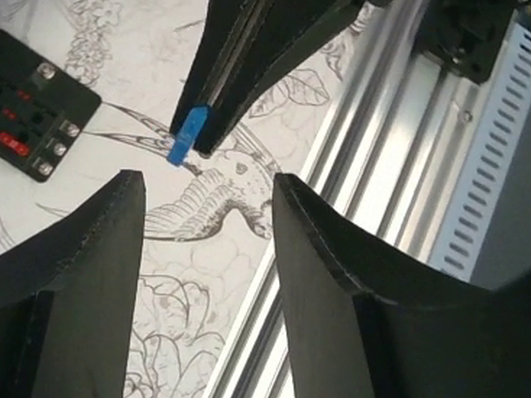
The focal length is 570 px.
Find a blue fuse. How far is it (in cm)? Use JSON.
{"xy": [198, 116], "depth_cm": 17.2}
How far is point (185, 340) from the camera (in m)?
0.38
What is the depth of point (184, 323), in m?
0.38
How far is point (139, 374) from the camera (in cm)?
37.2
